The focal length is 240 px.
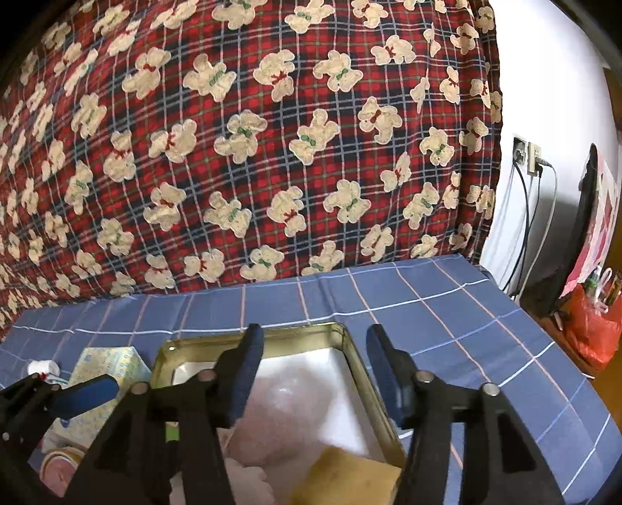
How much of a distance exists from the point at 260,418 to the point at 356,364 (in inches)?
4.16

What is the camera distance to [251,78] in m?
0.237

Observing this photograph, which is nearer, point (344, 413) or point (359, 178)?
point (344, 413)

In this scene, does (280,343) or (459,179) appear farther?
(459,179)

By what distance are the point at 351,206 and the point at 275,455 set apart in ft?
1.151

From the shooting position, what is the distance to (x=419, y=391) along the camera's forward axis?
0.068 metres

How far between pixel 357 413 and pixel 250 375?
146mm

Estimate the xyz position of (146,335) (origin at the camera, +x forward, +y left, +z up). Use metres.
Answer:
(0.279, 0.247, -0.100)

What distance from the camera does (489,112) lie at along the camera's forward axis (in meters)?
0.285

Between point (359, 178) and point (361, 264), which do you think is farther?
point (361, 264)

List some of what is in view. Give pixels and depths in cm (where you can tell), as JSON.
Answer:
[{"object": "sponge", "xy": [350, 474]}, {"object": "box", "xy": [361, 373], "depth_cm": 20.4}]

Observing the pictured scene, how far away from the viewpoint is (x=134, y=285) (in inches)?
13.56

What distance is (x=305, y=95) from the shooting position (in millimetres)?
272

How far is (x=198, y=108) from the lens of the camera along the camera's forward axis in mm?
238

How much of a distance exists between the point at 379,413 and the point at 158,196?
0.376 metres

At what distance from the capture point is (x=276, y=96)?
26.1 centimetres

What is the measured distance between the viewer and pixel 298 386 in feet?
0.715

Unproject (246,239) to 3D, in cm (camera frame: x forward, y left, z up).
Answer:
(36.6, 10.6, 4.4)
